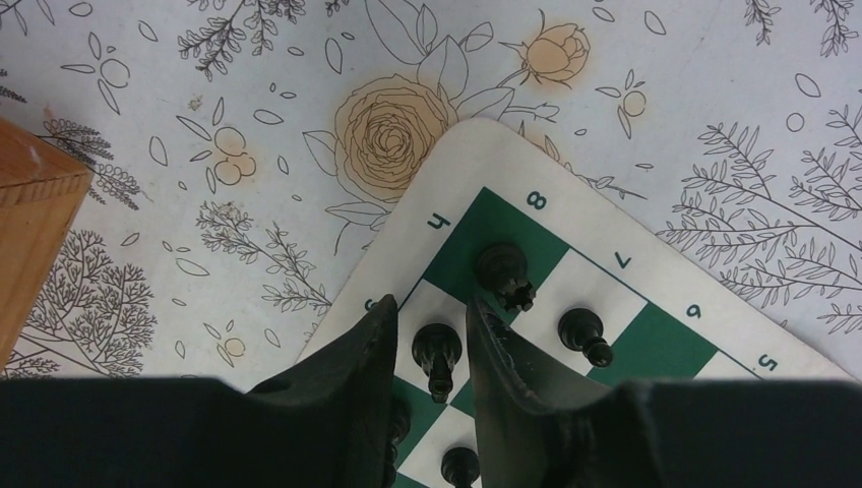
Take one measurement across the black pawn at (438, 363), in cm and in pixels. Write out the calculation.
Physical span ≈ 1.5 cm
Opposite edges: (413, 356), (453, 367)
Span in pixels = √((453 - 413)² + (367 - 356)²) = 41 px
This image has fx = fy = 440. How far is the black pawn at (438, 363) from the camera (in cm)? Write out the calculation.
Distance = focal length · physical span / span in pixels = 440 · 1.5 / 41 = 16.1 cm
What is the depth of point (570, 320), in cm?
15.5
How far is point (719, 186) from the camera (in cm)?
14.8
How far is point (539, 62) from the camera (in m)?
0.134
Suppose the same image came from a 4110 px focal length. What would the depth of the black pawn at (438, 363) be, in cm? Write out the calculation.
Distance = focal length · physical span / span in pixels = 4110 · 1.5 / 41 = 150.4 cm
